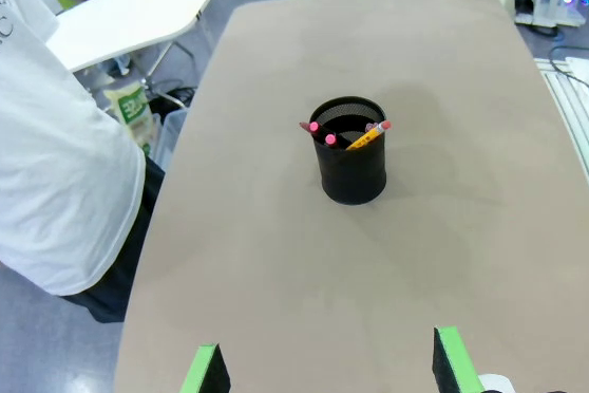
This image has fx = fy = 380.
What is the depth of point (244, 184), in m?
0.503
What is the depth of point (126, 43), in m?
0.793
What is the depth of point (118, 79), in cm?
250.9
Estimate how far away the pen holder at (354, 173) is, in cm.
44.7
